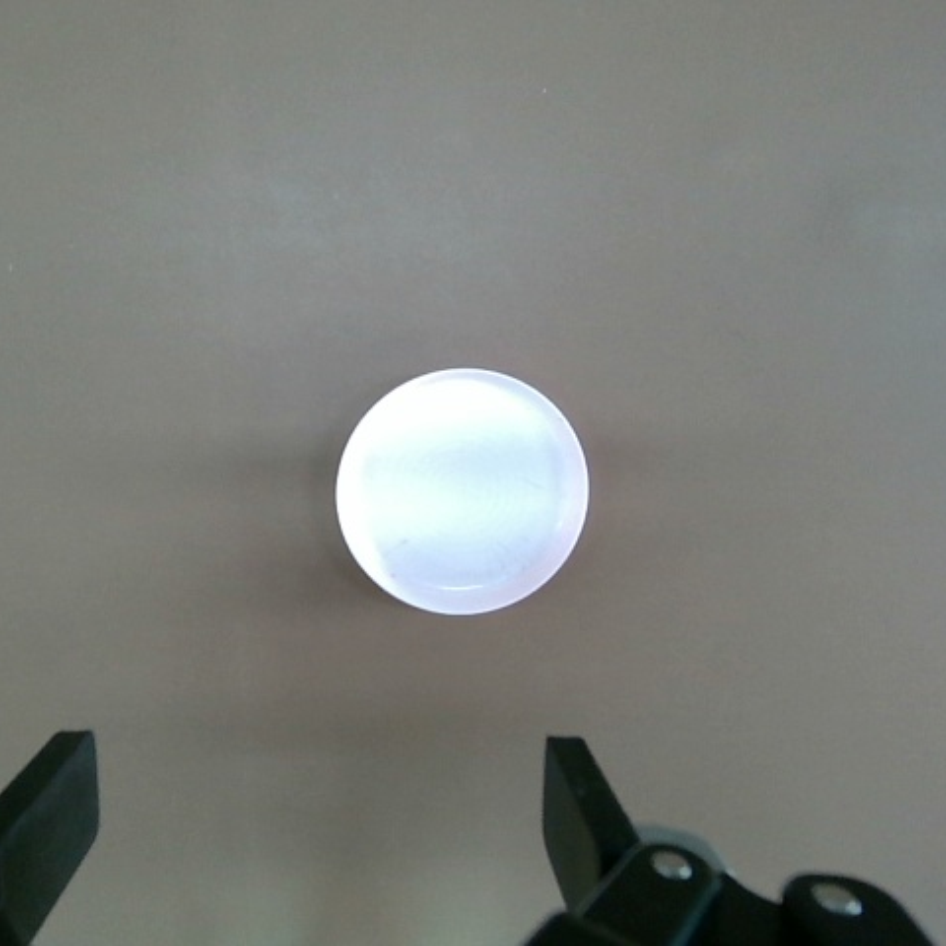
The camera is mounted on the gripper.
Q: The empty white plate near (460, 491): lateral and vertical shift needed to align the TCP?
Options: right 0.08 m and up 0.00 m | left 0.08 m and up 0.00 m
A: right 0.08 m and up 0.00 m
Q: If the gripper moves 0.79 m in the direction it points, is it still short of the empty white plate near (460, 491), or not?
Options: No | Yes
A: No
